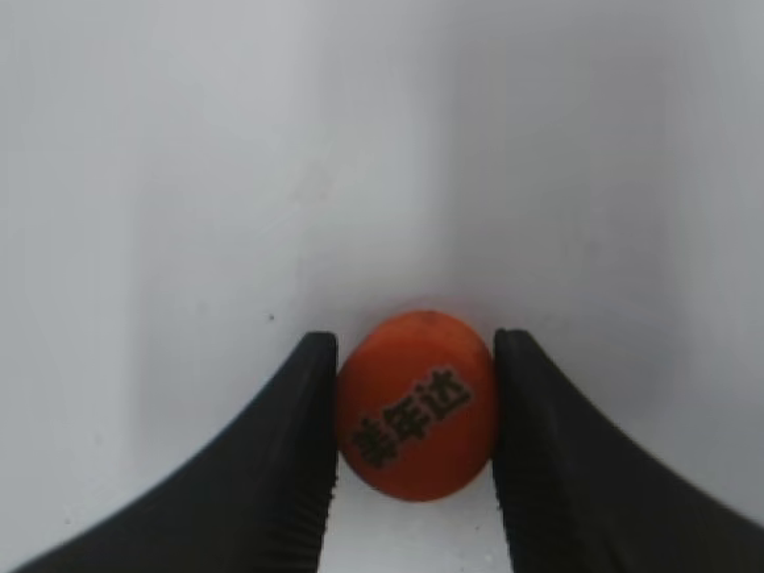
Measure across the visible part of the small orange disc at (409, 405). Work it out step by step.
Real span: about 2.6 cm
Endpoints: (337, 405), (497, 405)
Apparent span = 497 - 337 = 160 px
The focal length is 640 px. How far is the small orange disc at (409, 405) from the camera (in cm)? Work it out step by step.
Depth = focal length * real span / apparent span = 640 * 2.6 / 160 = 10.4 cm
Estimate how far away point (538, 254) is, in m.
0.125
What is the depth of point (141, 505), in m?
0.070
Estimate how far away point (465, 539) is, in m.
0.127
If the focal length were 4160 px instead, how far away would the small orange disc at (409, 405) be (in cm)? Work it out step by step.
Depth = focal length * real span / apparent span = 4160 * 2.6 / 160 = 67.6 cm
